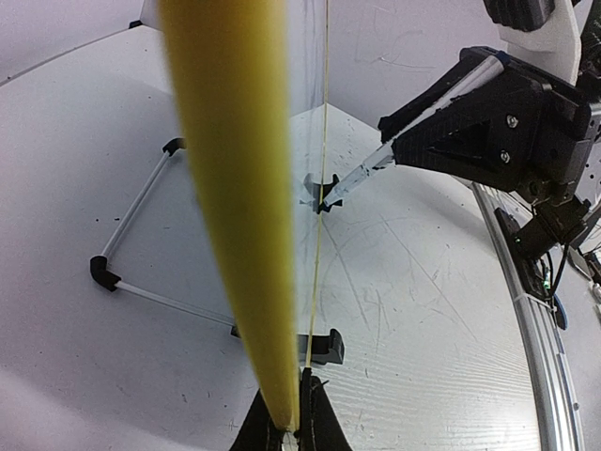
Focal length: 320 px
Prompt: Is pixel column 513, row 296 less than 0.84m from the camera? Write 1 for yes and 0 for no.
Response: 1

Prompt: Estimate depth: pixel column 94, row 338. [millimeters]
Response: 153mm.

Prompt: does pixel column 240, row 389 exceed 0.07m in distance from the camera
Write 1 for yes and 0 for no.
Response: 1

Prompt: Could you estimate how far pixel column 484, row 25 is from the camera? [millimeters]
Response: 391mm.

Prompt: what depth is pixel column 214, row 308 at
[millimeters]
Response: 201mm.

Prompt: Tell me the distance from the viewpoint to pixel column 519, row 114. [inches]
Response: 4.8in.

